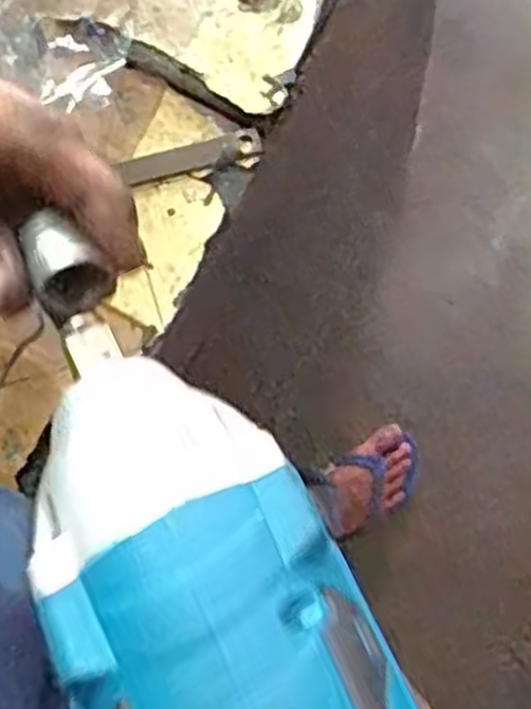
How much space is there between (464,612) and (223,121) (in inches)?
42.71

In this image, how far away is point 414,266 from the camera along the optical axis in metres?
1.317

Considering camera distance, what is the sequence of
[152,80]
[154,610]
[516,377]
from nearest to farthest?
[154,610]
[152,80]
[516,377]

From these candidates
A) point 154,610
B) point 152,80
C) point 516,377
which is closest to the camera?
point 154,610

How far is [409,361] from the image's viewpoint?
1.309 metres

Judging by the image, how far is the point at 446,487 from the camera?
53.35 inches

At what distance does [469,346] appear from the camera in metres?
1.294

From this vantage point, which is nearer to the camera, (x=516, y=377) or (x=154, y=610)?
(x=154, y=610)

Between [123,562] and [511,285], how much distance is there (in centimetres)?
117.5

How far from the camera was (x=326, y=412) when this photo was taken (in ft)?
4.304

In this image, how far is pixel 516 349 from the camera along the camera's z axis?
129.0 centimetres

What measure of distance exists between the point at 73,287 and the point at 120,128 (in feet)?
0.838

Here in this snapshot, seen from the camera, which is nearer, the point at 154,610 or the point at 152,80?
the point at 154,610

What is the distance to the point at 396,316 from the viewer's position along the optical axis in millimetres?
1315

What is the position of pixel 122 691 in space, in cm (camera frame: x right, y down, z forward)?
(-2.5, 5.9, 17.2)

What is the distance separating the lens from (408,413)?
4.301ft

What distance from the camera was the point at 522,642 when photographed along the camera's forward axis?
53.08 inches

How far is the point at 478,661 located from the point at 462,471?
27.7cm

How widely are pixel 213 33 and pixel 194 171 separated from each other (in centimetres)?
8.0

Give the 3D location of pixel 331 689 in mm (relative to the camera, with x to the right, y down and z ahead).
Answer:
(13, 59, 166)

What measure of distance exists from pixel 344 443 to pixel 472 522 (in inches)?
9.84

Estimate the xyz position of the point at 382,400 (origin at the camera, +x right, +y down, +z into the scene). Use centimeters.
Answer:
(17.9, 6.5, 130.6)
